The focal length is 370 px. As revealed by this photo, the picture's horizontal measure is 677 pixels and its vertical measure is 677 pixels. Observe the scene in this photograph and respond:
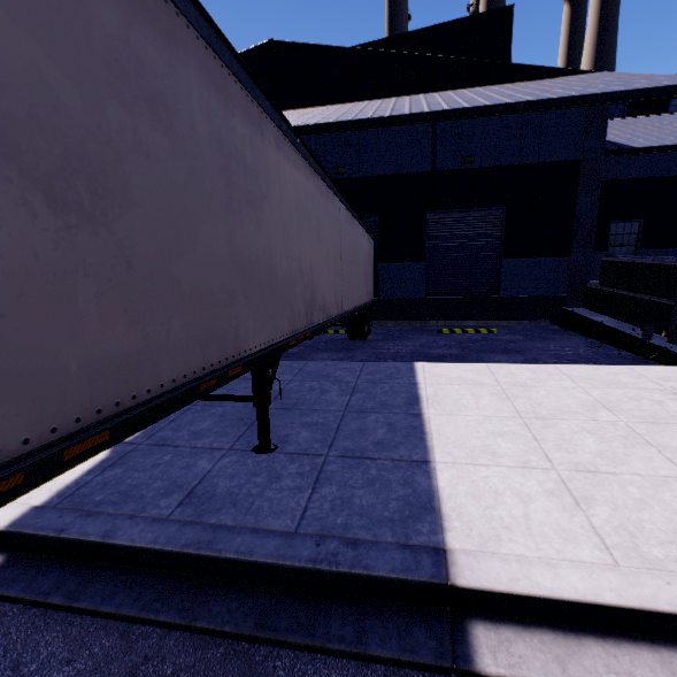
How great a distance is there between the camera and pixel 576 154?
13.5 m

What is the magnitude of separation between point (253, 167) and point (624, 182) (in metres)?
22.1

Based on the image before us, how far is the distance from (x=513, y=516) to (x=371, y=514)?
1.25m

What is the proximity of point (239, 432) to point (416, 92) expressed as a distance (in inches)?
573

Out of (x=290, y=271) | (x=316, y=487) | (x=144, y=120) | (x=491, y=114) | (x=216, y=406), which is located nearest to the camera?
(x=144, y=120)

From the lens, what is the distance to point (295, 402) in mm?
5927

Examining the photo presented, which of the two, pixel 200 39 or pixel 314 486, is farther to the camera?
pixel 314 486

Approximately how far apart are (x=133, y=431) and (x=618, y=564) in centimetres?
350

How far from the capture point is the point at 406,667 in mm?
2344

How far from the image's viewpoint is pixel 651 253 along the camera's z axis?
18.9 m

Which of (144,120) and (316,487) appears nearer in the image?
(144,120)

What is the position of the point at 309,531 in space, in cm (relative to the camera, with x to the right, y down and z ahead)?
(-25, 168, 318)

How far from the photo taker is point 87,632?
2.67m

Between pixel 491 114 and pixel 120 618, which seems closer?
pixel 120 618

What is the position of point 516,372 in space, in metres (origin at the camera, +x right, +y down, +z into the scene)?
(3.32, 0.65, 6.84)

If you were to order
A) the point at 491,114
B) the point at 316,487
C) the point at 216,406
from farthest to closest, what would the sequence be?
the point at 491,114 → the point at 216,406 → the point at 316,487

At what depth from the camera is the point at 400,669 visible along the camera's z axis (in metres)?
2.34

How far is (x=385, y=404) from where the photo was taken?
18.8ft

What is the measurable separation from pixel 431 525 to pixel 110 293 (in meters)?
3.01

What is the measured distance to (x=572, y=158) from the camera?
13.6 meters

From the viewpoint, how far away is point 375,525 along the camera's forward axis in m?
3.22

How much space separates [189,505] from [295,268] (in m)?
3.08

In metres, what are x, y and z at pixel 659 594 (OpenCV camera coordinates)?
(2.15, 1.72, 2.45)
